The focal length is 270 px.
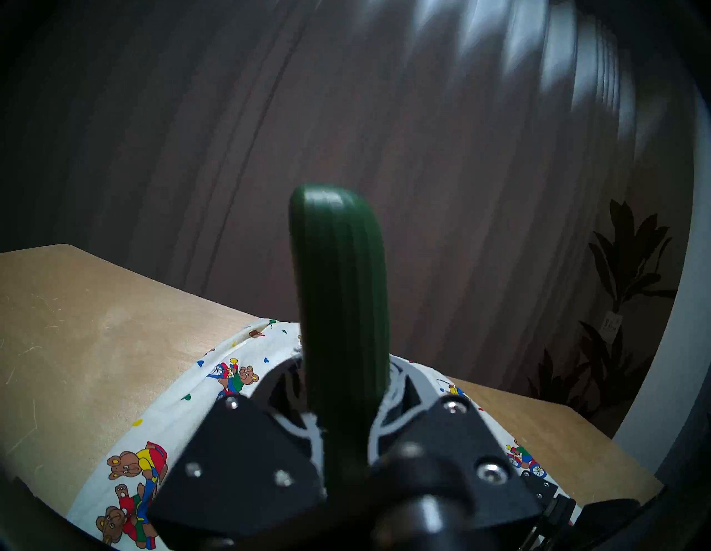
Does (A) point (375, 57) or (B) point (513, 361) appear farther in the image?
(B) point (513, 361)

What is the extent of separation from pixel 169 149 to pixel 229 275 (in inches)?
21.81

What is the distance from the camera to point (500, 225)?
1140 millimetres

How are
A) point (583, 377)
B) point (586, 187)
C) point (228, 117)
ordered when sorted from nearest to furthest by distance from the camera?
point (228, 117) → point (583, 377) → point (586, 187)

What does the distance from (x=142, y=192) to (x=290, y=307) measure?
2.487 ft

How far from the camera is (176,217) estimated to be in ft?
3.30

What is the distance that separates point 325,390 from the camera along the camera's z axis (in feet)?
0.27

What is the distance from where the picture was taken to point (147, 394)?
21.5 cm

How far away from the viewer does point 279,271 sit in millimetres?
1092

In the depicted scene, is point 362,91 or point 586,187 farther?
point 586,187

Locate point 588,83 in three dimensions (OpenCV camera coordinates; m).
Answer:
(1.284, -1.032, 1.102)

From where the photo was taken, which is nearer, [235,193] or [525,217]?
[235,193]

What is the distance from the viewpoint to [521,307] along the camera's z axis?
47.32 inches

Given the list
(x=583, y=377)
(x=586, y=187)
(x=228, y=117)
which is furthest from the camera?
(x=586, y=187)

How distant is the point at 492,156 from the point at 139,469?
54.27 inches

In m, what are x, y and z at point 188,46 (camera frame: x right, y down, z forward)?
(-0.669, -0.937, 0.900)

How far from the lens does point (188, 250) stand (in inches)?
40.55

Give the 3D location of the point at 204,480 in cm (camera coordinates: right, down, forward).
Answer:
(-3.2, 4.6, 5.1)

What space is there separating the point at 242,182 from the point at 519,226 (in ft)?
3.91

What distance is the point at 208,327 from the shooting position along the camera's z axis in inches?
14.91

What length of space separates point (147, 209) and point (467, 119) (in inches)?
54.43

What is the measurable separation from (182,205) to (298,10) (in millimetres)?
942

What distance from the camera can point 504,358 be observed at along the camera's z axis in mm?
1241
